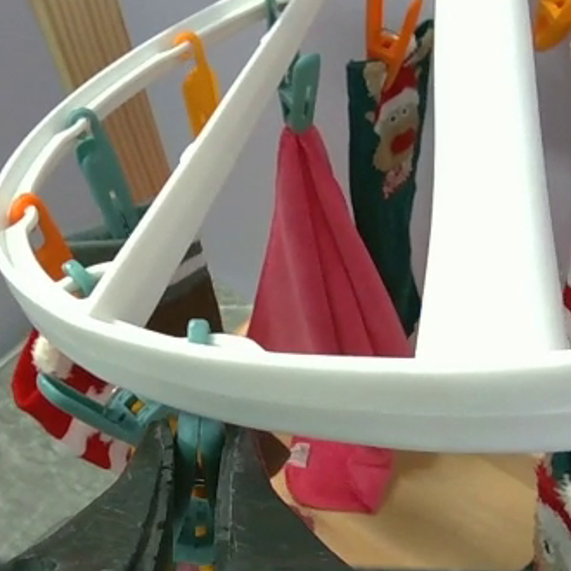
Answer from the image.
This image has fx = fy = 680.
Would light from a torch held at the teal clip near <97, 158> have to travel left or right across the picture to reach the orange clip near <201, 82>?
right
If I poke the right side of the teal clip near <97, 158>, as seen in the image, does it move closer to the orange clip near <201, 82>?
no
